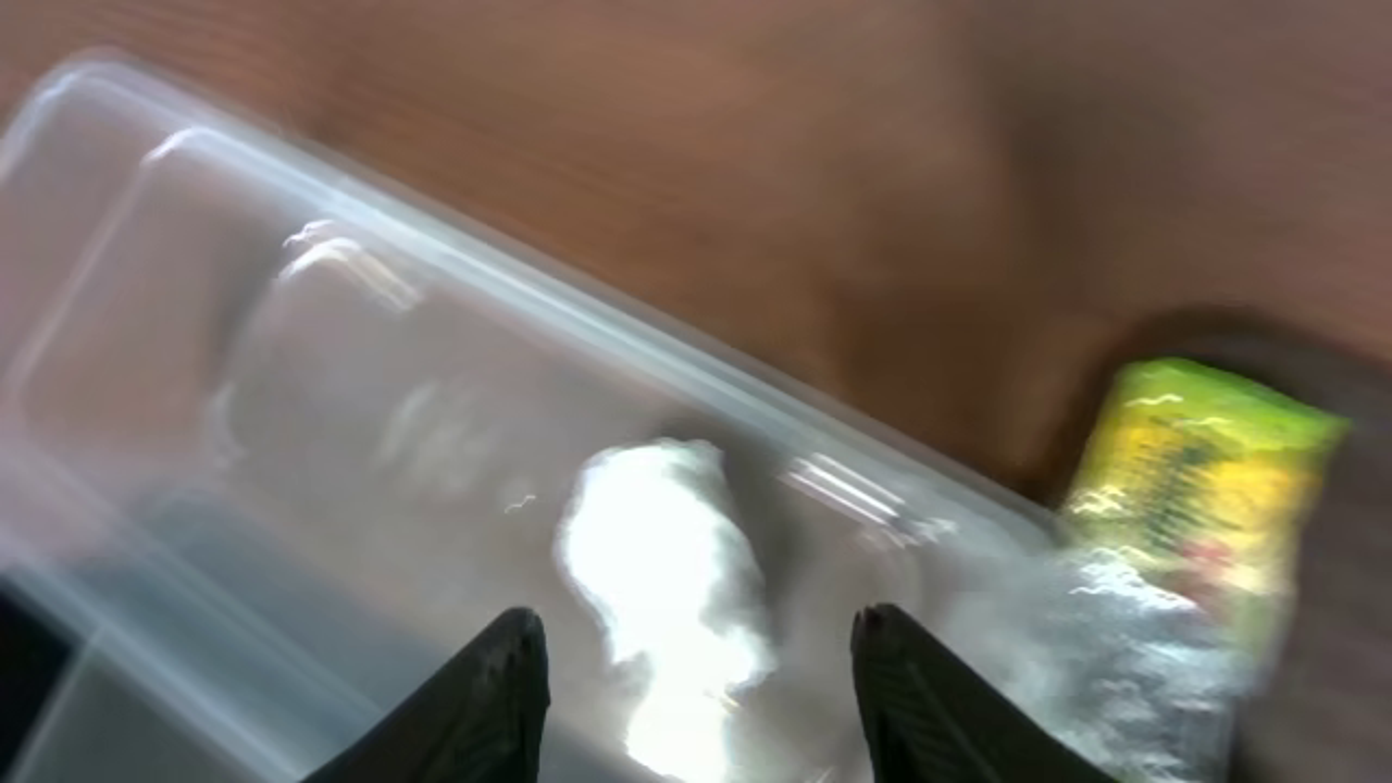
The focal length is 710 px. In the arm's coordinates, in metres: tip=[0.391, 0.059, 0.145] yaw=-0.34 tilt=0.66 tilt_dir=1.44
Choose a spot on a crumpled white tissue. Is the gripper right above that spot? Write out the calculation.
Crumpled white tissue: at (666, 573)
Where the gripper would land: (762, 576)
Offset right in the image ≈ -0.027 m
Offset up in the image ≈ 0.002 m
Image right, in the arm's axes = (cos(yaw), sin(yaw)) = (cos(-0.34), sin(-0.34)) = (0.943, -0.333)
Image up, in the arm's axes = (-sin(yaw), cos(yaw)) = (0.333, 0.943)
Move = offset right × image right + offset up × image up = -0.027 × (0.943, -0.333) + 0.002 × (0.333, 0.943) = (-0.025, 0.011) m
New position = tip + move = (0.391, 0.059) + (-0.025, 0.011) = (0.366, 0.070) m
Length of the move = √((-0.025)² + 0.011²) = 0.027 m
Lined up (within 0.02 m)? 0.027 ≥ 0.02, so no
